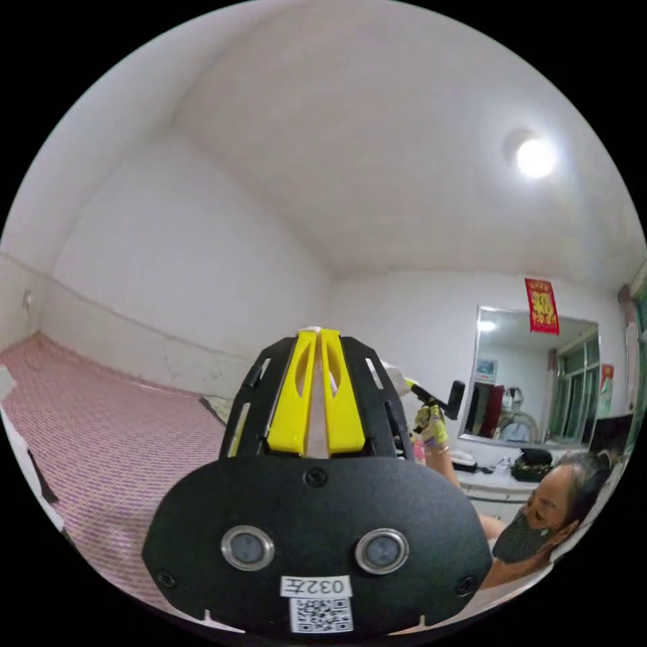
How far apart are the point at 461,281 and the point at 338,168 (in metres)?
2.308

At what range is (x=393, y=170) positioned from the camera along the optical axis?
147.4 cm

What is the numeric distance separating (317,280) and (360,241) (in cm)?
102.7

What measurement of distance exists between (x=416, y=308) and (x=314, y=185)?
2.214 meters

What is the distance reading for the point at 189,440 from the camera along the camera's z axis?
101.4cm

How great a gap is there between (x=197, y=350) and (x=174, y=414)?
0.847m

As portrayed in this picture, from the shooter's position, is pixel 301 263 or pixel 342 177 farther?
pixel 301 263

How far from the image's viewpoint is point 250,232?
2226 millimetres

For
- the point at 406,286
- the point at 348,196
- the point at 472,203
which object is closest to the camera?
the point at 472,203

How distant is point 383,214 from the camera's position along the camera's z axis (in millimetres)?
2076

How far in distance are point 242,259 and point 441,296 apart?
2844mm

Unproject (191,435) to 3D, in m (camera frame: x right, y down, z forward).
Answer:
(-1.010, 0.800, 1.084)

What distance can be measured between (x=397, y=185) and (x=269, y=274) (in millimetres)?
2003

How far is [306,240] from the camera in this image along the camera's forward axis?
296.0 cm

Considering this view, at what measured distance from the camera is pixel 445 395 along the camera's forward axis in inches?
82.23

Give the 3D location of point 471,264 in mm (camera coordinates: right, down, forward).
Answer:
(2159, -959, 2225)

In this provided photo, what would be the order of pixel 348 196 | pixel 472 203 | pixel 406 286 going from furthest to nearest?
pixel 406 286, pixel 348 196, pixel 472 203

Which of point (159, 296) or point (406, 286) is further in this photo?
point (406, 286)

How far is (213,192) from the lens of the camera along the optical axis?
5.666 feet

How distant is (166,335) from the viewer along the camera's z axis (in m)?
1.621

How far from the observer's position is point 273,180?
6.304ft

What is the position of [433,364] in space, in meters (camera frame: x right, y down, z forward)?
(1.465, 0.483, 2.310)
